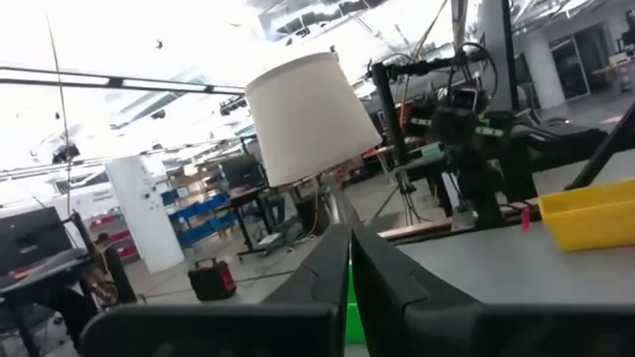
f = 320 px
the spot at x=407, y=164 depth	49.4 in
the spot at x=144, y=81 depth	132.9 in
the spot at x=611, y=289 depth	16.0 in
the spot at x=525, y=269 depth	20.4 in
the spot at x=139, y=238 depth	211.4 in
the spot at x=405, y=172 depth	49.6 in
